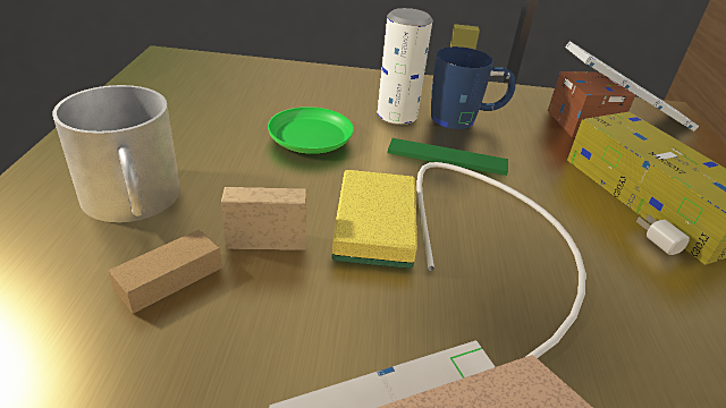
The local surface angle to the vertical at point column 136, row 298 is 0°.
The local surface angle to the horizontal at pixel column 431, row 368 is 0°.
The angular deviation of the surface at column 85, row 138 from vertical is 1°.
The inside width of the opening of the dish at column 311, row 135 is 4 inches.
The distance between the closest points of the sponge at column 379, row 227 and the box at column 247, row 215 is 1 inch.
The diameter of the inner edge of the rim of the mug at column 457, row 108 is 3 inches.
